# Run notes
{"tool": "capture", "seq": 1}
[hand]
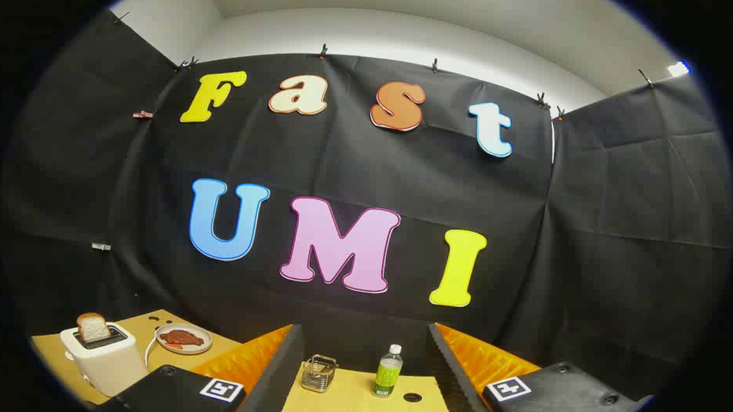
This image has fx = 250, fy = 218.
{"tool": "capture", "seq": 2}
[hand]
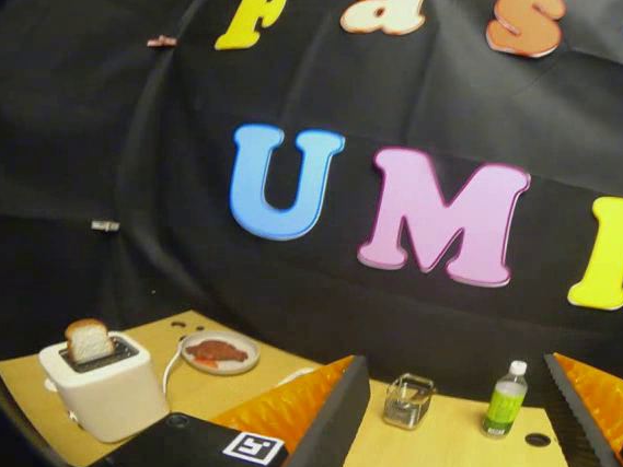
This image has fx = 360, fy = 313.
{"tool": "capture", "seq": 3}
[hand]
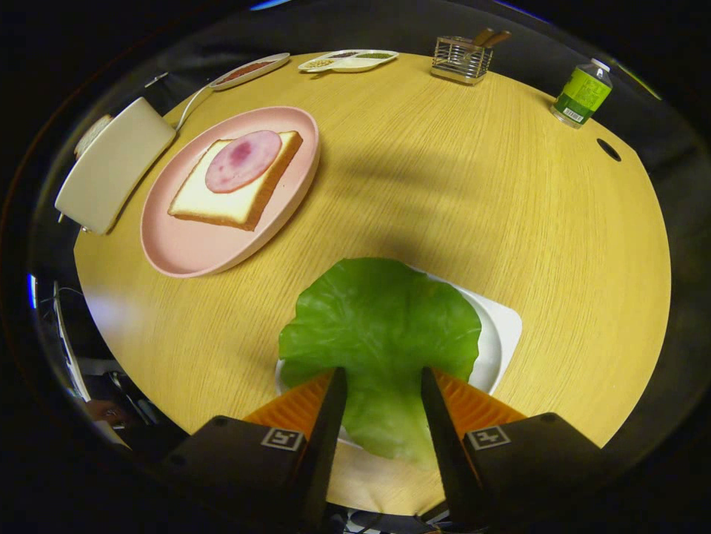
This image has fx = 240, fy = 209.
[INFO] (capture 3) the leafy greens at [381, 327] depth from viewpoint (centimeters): 13.9
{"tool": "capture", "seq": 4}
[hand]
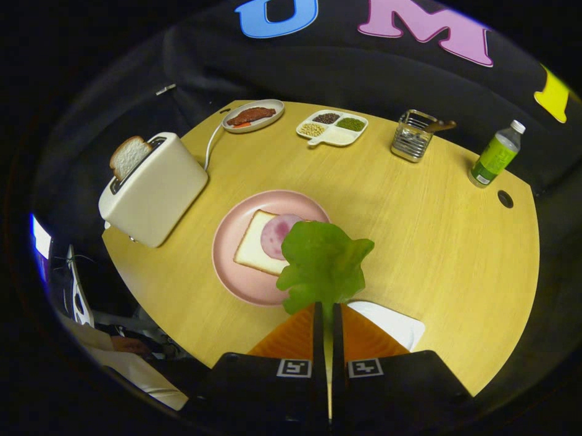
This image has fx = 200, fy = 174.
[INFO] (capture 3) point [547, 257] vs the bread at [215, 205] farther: bread at [215, 205]
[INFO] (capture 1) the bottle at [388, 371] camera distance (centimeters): 51.3
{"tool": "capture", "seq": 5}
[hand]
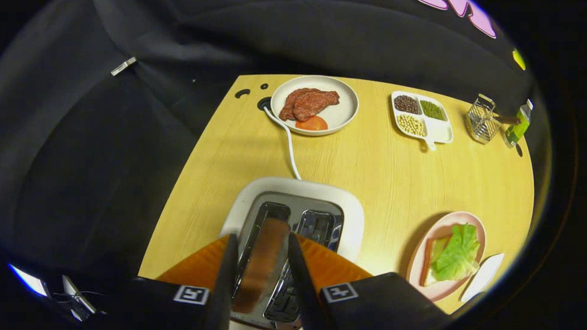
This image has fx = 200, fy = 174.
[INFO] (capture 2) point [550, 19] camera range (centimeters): 57.9
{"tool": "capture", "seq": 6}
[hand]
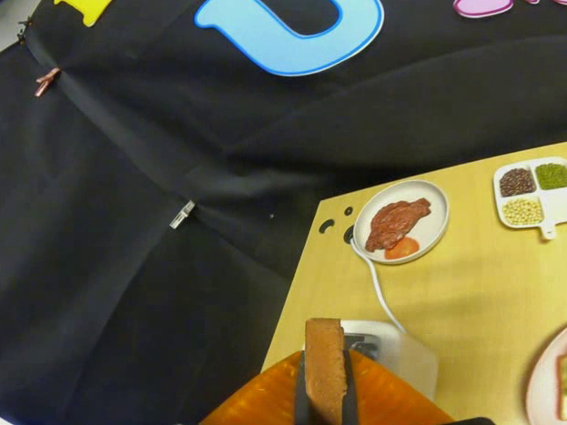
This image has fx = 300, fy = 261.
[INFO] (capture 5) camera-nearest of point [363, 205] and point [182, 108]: point [363, 205]
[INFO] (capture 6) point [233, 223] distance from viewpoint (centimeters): 97.7
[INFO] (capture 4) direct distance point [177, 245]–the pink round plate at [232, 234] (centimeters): 15.6
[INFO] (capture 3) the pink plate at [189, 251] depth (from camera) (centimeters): 20.0
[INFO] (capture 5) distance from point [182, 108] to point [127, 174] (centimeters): 39.3
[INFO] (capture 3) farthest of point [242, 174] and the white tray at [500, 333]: point [242, 174]
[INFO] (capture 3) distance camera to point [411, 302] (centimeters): 14.0
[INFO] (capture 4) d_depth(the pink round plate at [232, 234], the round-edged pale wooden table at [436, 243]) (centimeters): 8.2
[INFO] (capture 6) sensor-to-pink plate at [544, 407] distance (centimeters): 16.1
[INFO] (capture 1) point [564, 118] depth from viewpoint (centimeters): 85.1
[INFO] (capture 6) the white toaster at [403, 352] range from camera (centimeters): 23.4
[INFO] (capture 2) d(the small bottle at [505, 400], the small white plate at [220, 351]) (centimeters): 67.5
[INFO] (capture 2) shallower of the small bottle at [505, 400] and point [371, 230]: small bottle at [505, 400]
